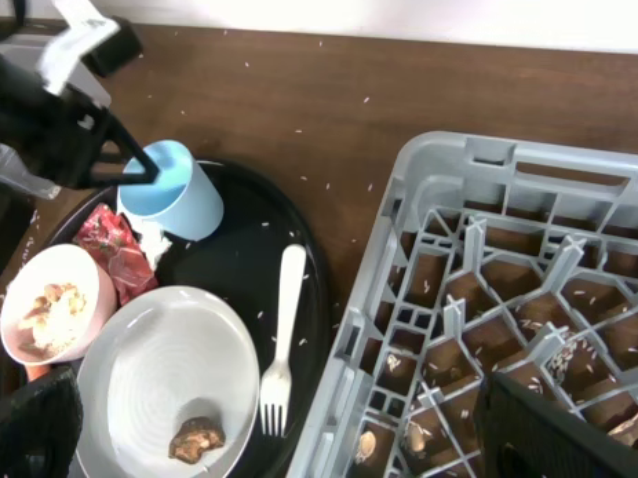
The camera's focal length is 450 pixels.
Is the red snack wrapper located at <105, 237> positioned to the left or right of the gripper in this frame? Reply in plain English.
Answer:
The lateral correction needed for the red snack wrapper located at <105, 237> is to the left.
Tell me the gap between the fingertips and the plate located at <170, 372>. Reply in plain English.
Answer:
The distance from the fingertips to the plate located at <170, 372> is 33.9 cm.
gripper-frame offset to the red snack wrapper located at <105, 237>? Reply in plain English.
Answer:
Measured from the fingertips in the gripper frame, the red snack wrapper located at <105, 237> lies 18.6 cm to the left, 14.2 cm down and 37.1 cm forward.
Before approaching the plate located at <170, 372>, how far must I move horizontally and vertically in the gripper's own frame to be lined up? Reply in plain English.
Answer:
The sideways and vertical offset from the gripper's axis to the plate located at <170, 372> is 9.4 cm to the left and 21.7 cm down.
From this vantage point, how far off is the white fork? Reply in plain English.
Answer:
The white fork is at a depth of 36.0 cm.
